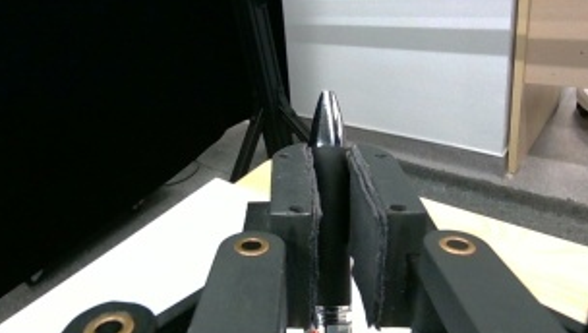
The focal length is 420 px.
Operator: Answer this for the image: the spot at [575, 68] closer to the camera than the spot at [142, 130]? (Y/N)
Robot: Y.
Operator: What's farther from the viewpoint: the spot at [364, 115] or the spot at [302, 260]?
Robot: Probably the spot at [364, 115].
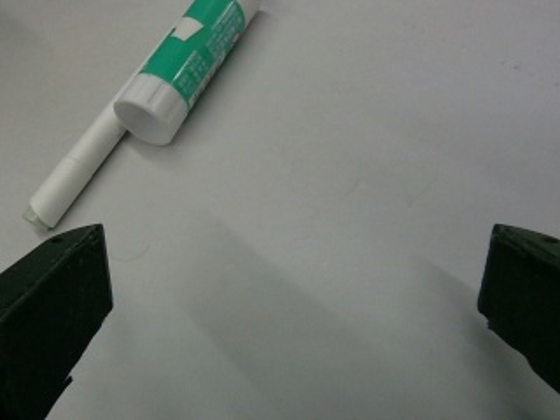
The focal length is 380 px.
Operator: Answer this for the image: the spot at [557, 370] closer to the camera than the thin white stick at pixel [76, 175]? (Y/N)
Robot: Y.
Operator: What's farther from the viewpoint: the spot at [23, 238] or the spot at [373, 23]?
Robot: Probably the spot at [373, 23].
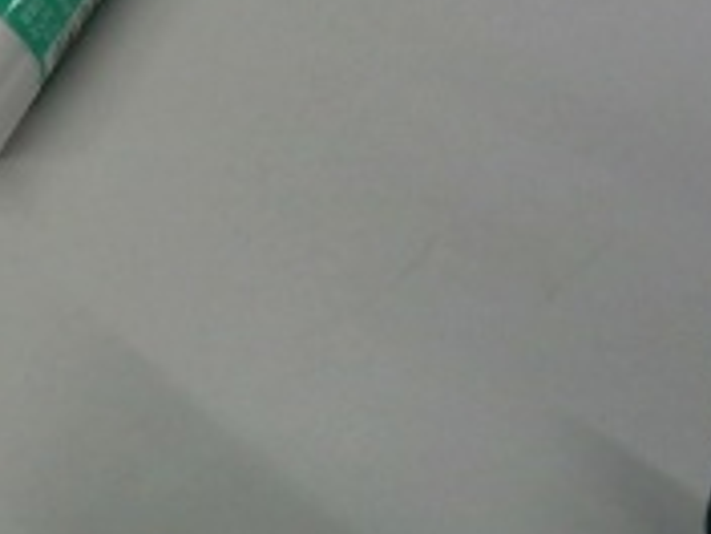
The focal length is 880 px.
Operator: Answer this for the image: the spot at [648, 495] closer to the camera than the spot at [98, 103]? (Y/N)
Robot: Y.
